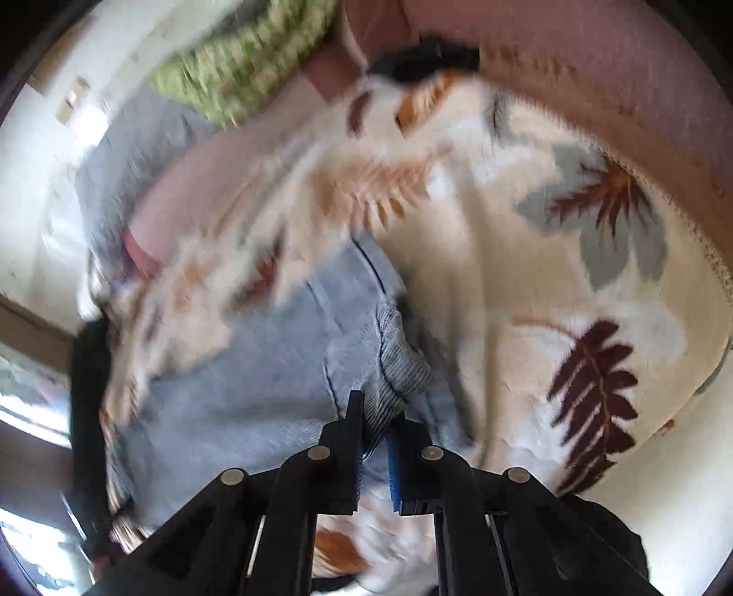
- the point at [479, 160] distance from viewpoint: 19 centimetres
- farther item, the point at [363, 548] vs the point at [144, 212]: the point at [144, 212]
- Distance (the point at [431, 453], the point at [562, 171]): 21 centimetres
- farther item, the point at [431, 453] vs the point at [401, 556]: the point at [401, 556]
